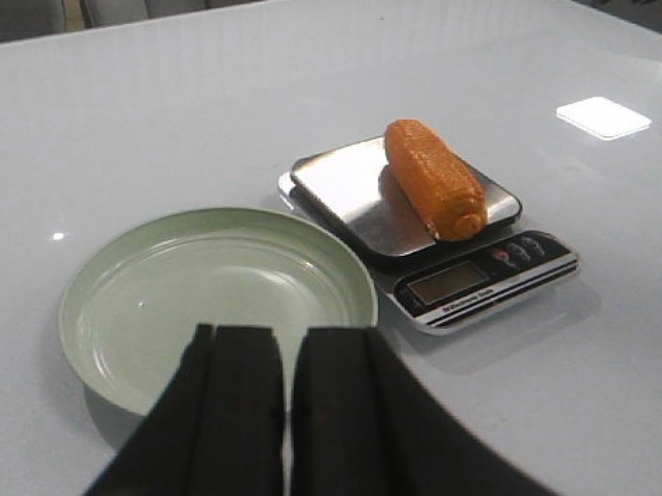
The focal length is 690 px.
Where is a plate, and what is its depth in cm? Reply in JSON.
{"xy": [217, 264], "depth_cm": 49.5}
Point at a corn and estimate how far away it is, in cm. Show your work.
Pixel: (442, 190)
Opposite edges: (406, 196), (462, 161)
Size in pixels = sqrt((462 - 406)^2 + (196 - 161)^2) = 66 px
True size: about 4.6 cm
Depth = focal length * true size / size in pixels = 690 * 4.6 / 66 = 48.1 cm
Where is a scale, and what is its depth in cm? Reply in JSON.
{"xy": [449, 285], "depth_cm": 45.9}
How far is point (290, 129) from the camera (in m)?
0.681
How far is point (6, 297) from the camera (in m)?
0.475
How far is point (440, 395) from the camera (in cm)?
41.6
